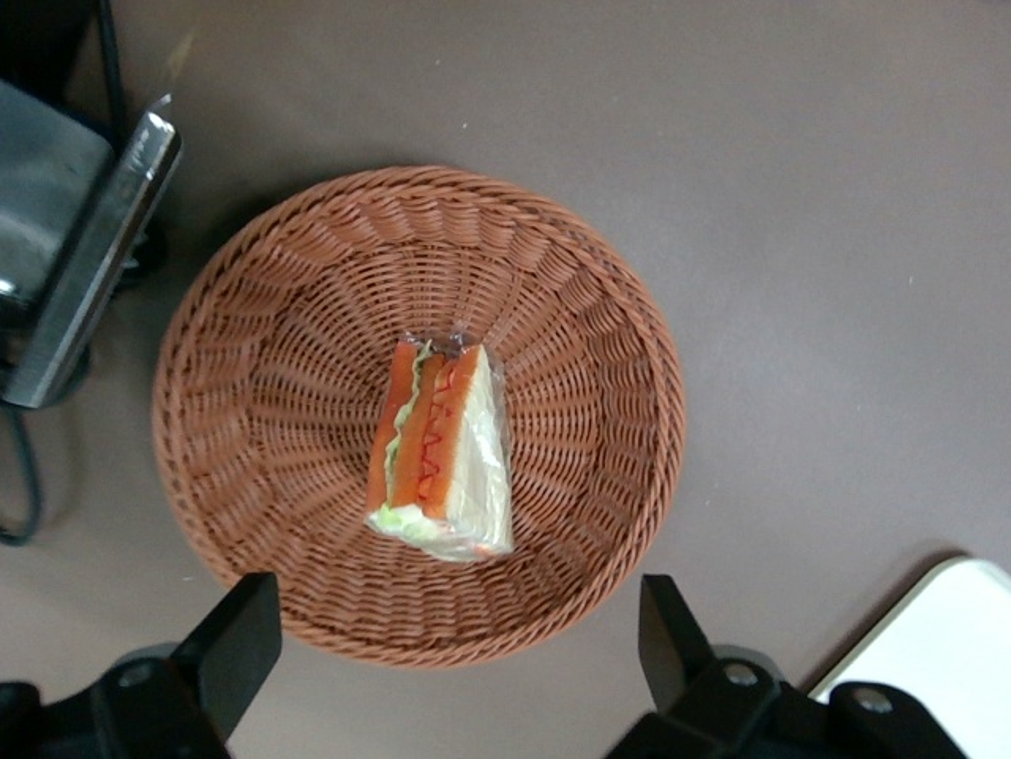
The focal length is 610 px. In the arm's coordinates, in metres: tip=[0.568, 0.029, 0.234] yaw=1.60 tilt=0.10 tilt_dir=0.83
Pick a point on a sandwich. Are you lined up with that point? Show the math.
Sandwich: pixel (436, 494)
Where the gripper would land: (461, 432)
Offset right in the image ≈ -0.012 m
Offset up in the image ≈ -0.018 m
Image right, in the arm's axes = (cos(yaw), sin(yaw)) = (cos(1.60), sin(1.60)) = (-0.029, 1.000)
Image up, in the arm's axes = (-sin(yaw), cos(yaw)) = (-1.000, -0.029)
Move = offset right · image right + offset up · image up = -0.012 · (-0.029, 1.000) + (-0.018) · (-1.000, -0.029) = (0.018, -0.011) m
New position = tip + move = (0.568, 0.029) + (0.018, -0.011) = (0.586, 0.018) m
Distance to move = √(0.018² + (-0.011)²) = 0.021 m
Lined up (within 0.02 m)? 0.021 ≥ 0.02, so no
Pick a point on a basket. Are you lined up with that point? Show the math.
Basket: pixel (281, 336)
Where the gripper would land: (461, 432)
Offset right in the image ≈ -0.103 m
Offset up in the image ≈ 0.036 m
Image right, in the arm's axes = (cos(yaw), sin(yaw)) = (cos(1.60), sin(1.60)) = (-0.029, 1.000)
Image up, in the arm's axes = (-sin(yaw), cos(yaw)) = (-1.000, -0.029)
Move = offset right · image right + offset up · image up = -0.103 · (-0.029, 1.000) + 0.036 · (-1.000, -0.029) = (-0.033, -0.104) m
New position = tip + move = (0.568, 0.029) + (-0.033, -0.104) = (0.535, -0.075) m
Distance to move = √((-0.033)² + (-0.104)²) = 0.109 m
Lined up (within 0.02 m)? 0.109 ≥ 0.02, so no
